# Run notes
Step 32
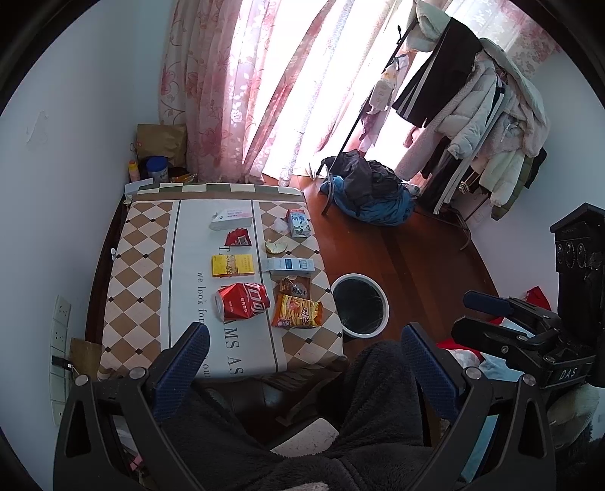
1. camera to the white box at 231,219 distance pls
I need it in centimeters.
Roughly 59.3 cm.
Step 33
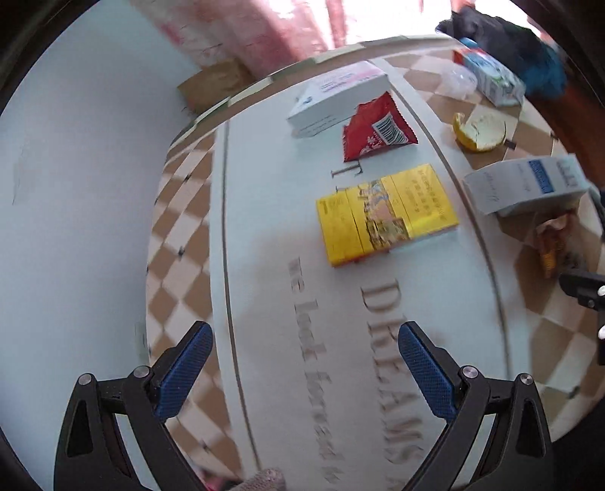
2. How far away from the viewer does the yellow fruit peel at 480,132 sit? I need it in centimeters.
Its depth is about 14.7 cm.
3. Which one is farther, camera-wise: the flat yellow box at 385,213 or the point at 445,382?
I think the flat yellow box at 385,213.
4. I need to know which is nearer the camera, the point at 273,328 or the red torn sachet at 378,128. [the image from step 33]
The closer one is the red torn sachet at 378,128.
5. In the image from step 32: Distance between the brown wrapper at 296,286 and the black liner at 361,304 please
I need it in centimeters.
About 48.9 cm, straight-line.
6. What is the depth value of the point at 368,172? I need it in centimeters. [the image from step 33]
It's roughly 18.7 cm from the lens.
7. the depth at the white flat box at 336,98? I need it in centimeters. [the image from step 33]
18.7 cm.
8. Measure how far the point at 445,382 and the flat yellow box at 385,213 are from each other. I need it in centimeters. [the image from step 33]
roughly 12.6 cm
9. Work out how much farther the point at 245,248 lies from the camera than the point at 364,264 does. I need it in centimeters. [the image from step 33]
Around 4.8 cm deeper.
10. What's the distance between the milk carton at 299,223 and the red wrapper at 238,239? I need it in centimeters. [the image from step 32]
Estimated: 18.2 cm.
